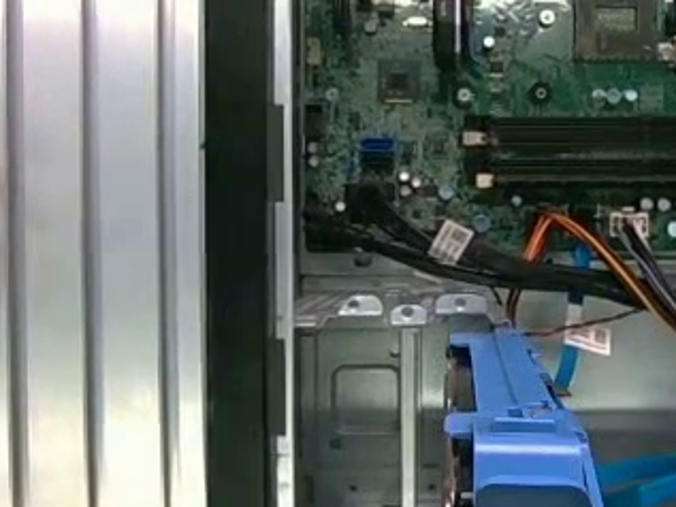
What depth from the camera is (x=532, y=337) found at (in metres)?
0.374

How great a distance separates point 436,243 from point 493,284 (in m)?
0.032

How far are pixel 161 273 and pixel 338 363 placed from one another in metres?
0.104

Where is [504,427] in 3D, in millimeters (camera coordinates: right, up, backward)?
(29, -31, -147)

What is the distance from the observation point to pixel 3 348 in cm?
47.4

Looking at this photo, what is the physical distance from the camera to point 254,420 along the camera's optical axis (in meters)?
0.278

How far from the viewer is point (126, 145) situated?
1.519 feet

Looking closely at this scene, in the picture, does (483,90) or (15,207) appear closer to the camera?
(483,90)

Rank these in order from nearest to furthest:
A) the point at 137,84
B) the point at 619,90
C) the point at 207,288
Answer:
1. the point at 207,288
2. the point at 619,90
3. the point at 137,84

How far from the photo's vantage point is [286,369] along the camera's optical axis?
0.284 meters

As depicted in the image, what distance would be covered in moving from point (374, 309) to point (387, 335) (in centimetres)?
15.7

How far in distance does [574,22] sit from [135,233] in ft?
0.828

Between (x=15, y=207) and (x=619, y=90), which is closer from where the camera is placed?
(x=619, y=90)

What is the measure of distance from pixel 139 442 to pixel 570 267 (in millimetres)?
245

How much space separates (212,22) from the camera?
0.905 ft

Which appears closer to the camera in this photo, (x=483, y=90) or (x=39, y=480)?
(x=483, y=90)

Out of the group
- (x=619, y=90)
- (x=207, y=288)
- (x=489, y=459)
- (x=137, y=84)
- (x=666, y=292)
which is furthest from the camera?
(x=137, y=84)

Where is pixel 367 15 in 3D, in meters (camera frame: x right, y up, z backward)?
(0.015, 0.120, -0.425)

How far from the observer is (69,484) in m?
0.471

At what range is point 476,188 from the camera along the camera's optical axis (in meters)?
0.418

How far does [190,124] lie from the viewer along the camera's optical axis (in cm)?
45.8

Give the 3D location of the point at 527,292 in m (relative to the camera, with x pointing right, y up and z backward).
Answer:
(0.086, -0.018, -0.379)
